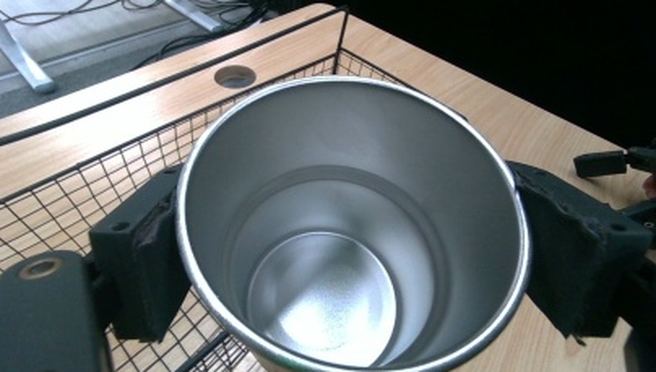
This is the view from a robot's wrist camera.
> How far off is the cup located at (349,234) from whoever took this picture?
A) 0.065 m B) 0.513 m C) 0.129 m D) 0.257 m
C
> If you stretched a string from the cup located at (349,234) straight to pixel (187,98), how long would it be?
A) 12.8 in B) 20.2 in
A
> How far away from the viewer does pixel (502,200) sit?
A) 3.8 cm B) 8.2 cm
B
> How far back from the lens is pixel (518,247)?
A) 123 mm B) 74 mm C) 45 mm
B
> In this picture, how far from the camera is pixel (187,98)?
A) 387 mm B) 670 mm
A
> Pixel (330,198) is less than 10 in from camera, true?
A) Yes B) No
A
